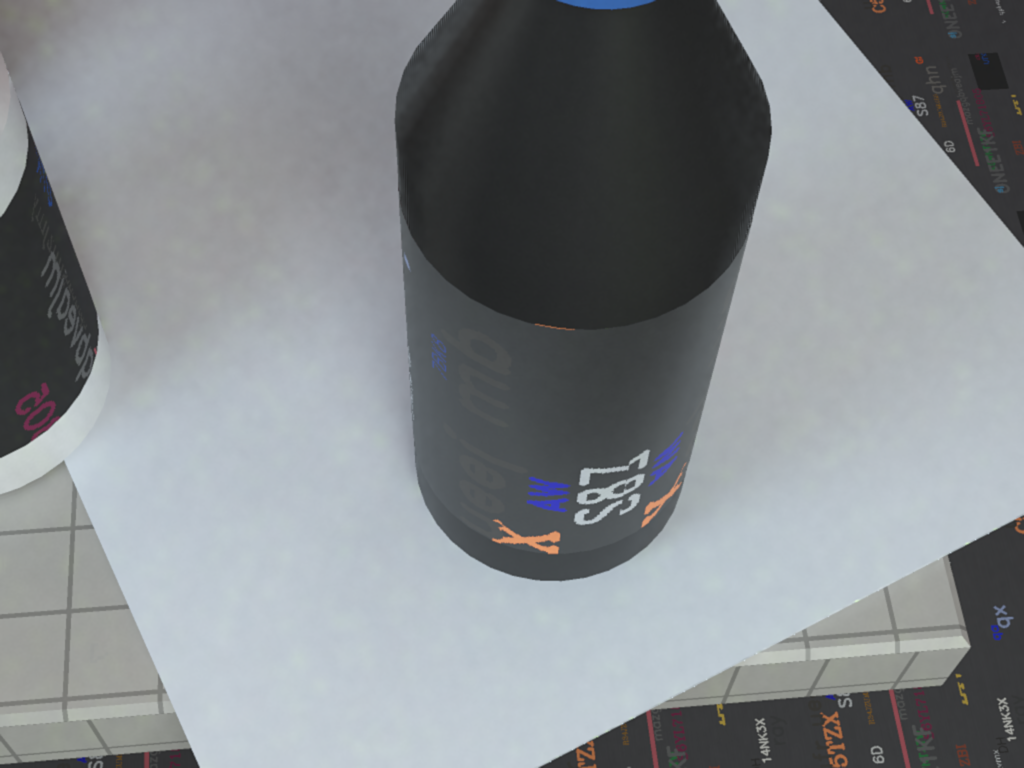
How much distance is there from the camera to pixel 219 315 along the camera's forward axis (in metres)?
0.39

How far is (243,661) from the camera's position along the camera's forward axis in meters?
0.34

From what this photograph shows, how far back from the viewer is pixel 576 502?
0.32 m

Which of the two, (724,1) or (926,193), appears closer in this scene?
(926,193)

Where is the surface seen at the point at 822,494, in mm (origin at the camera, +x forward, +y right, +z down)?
(365, 71, 25)

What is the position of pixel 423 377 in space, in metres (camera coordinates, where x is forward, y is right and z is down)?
(0.308, -0.017, -0.001)

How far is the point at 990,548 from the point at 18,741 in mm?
923

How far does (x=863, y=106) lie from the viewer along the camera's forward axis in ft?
1.39

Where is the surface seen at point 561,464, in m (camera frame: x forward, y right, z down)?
(0.304, 0.009, 0.015)

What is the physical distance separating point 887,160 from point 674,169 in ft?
0.62

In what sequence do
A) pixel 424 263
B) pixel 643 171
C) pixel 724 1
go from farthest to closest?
pixel 724 1 → pixel 424 263 → pixel 643 171

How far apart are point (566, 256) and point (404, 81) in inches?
1.68

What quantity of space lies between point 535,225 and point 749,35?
21.1 cm

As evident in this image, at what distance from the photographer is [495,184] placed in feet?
0.80

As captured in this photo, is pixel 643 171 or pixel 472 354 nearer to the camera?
pixel 643 171

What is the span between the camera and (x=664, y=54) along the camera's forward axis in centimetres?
23.2

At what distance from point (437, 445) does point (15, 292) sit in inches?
3.46

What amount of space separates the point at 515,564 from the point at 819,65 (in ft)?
0.56

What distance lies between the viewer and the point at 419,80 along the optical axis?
0.836 feet

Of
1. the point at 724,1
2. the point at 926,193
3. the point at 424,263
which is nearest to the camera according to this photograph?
the point at 424,263

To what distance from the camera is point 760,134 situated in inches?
10.09

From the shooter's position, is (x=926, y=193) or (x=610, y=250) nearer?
(x=610, y=250)

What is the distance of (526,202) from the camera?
24.3cm
